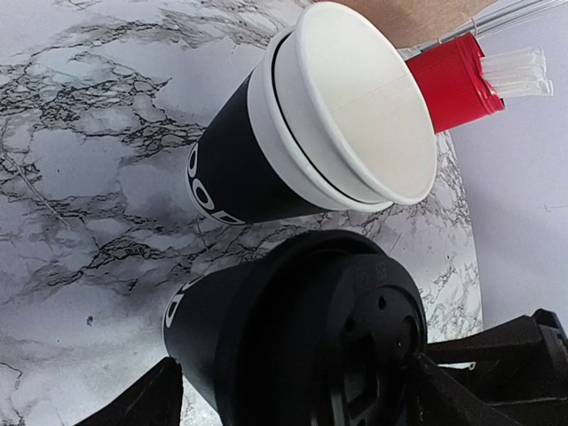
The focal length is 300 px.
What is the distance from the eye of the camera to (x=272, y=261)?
0.09 metres

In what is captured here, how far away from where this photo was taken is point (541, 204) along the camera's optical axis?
0.48 m

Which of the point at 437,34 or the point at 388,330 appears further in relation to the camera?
the point at 437,34

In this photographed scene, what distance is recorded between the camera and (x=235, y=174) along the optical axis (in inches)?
4.95

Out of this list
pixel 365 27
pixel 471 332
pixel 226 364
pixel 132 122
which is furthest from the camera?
pixel 471 332

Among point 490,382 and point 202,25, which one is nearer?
point 490,382

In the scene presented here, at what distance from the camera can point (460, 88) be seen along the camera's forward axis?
0.874 feet

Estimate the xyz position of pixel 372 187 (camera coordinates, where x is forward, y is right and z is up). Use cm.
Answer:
(8.9, 2.5, 0.9)

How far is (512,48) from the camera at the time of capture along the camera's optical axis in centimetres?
48.5

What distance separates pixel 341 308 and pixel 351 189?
4.1cm

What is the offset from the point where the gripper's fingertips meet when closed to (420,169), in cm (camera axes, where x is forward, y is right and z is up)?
(3.1, 5.7, 7.5)

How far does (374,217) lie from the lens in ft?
1.00

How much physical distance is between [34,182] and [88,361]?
10.0cm

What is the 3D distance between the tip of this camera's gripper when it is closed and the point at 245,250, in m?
0.12

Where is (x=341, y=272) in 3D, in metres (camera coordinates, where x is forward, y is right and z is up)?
(0.079, 0.014, -0.015)

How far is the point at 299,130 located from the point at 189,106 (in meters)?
0.14

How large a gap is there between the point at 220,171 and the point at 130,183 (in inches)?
2.57

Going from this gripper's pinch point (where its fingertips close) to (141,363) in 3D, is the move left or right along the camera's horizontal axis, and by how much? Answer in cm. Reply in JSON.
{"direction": "left", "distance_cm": 8.4}

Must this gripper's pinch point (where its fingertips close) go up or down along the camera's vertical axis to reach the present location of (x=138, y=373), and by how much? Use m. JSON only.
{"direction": "down", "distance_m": 0.033}

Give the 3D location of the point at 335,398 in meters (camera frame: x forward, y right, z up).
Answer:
(0.068, 0.012, -0.047)

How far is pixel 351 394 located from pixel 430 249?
36.5 cm

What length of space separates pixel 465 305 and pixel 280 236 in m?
0.43

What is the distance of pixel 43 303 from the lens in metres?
0.11

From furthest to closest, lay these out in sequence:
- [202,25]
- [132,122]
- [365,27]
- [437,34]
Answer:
1. [437,34]
2. [202,25]
3. [132,122]
4. [365,27]

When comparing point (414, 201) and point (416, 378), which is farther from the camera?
point (414, 201)

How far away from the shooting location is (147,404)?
68mm

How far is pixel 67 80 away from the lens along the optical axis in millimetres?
135
